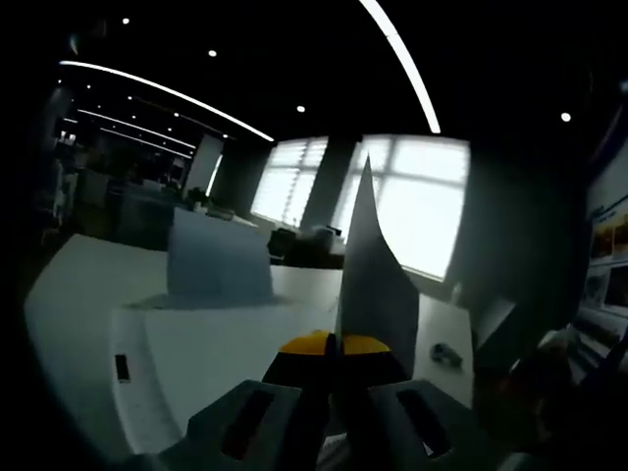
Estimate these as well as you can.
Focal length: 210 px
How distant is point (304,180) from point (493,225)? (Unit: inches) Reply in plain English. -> Point (304,180) lies at a distance from point (493,225) of about 121.3 in.
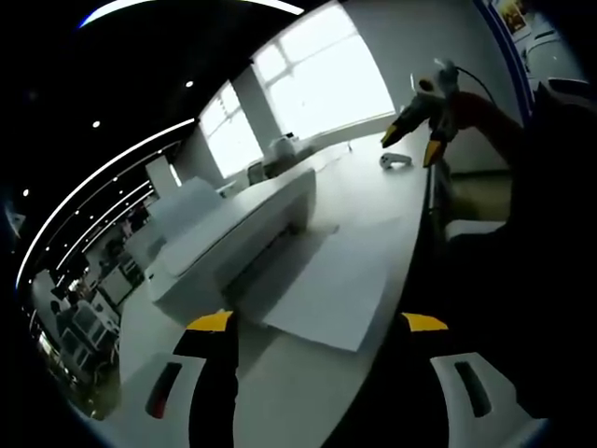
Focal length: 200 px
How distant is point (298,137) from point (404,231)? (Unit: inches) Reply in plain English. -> Point (298,137) lies at a distance from point (404,231) of about 100.0 in.
